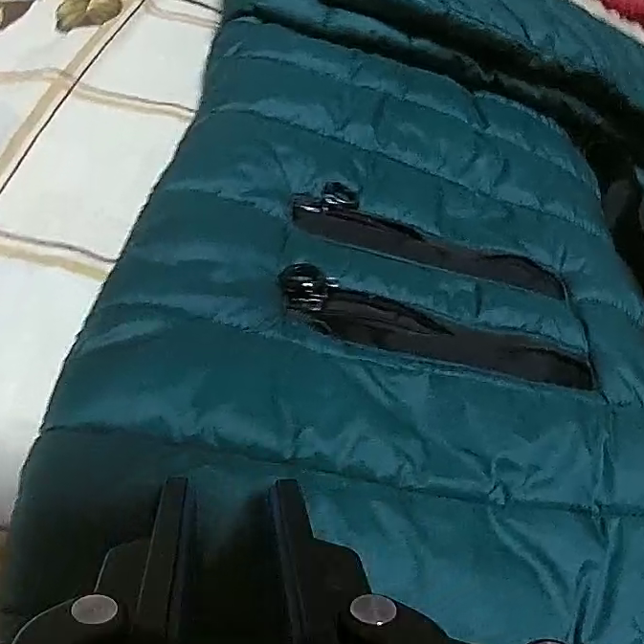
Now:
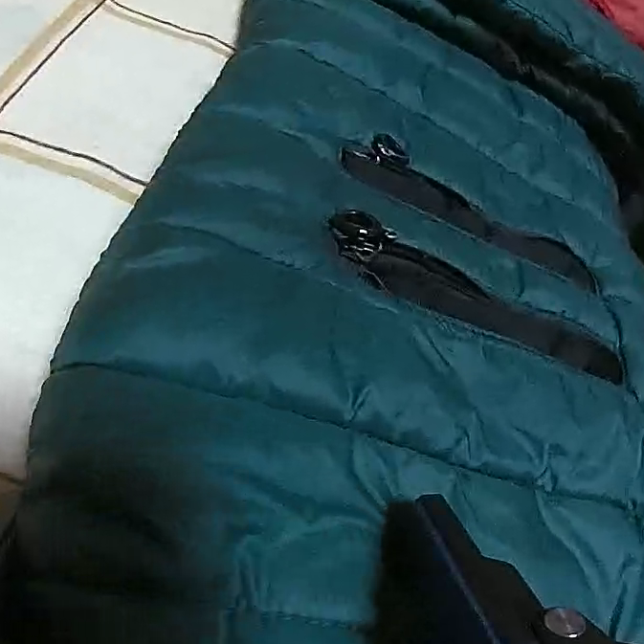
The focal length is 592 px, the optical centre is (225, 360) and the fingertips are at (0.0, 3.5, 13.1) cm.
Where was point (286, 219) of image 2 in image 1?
[236, 283]
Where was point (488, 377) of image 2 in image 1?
[433, 404]
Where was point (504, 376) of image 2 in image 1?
[449, 402]
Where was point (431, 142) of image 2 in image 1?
[385, 177]
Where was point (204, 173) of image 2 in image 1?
[159, 252]
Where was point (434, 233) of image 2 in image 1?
[385, 270]
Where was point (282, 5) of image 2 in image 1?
[235, 64]
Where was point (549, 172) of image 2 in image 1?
[515, 182]
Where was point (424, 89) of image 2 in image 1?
[377, 125]
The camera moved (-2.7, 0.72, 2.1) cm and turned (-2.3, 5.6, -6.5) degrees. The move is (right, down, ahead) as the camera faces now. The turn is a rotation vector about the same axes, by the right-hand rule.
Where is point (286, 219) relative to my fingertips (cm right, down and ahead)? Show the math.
In image 1: (236, 283)
Lens distortion: small
Corrected for the turn = (236, 283) rotated by (2.3, -5.6, 6.5) degrees = (188, 257)
Shift in x = 188 − 286 = -98 px
Pixels from centre = 188 − 225 = -37 px
Depth = (focal length × move right − pixels from centre × move ahead) / shift = (592 × (-2.7) − (-37) × 2.1) / (-98) = (-1598.4 − (-77.7)) / (-98) = -1520.7 / (-98) = 15.5 cm
Right of the camera = (x − centre x) × depth / focal length = (286 − 225) × 15.5 / 592 = 1.6 cm
Down from the camera = (y − centre y) × depth / focal length = (219 − 360) × 15.5 / 592 = -3.7 cm
Offset = (right, down, depth) − fingertips = (1.6, -3.7, 15.5) − (0.0, 3.5, 13.1) = (1.6, -7.2, 2.4) cm
Between the fingers? no
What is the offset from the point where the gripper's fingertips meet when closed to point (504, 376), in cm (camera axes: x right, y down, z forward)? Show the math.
In image 1: (449, 402)
Lens distortion: too large to triangulate
Estimated depth ≈ 14.5 cm
Right of the camera ≈ 7.4 cm
Down from the camera ≈ 0.4 cm
Offset = (right, down, depth) − fingertips = (7.4, 0.4, 14.5) − (0.0, 3.5, 13.1) = (7.4, -3.1, 1.4) cm
Between the fingers? no
